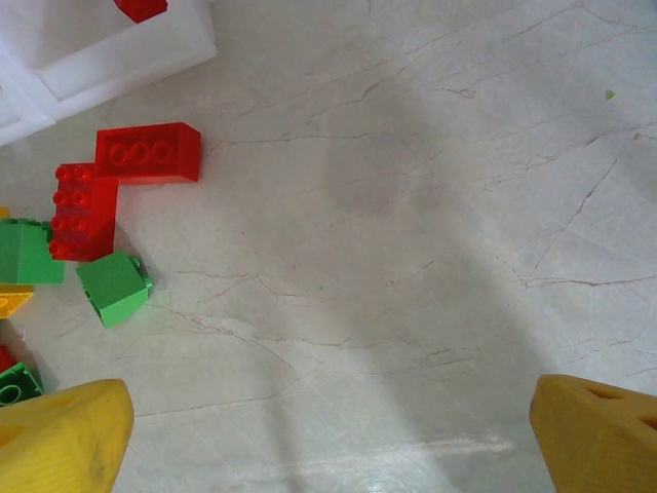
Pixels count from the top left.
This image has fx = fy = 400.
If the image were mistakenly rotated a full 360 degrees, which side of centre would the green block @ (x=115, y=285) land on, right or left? left
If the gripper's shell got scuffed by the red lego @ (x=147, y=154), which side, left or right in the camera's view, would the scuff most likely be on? left
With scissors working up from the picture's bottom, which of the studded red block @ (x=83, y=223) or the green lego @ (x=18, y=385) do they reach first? the green lego
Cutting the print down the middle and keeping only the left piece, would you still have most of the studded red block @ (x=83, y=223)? yes
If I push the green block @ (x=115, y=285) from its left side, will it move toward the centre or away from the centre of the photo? toward the centre
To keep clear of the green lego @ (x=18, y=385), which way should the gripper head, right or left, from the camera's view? right
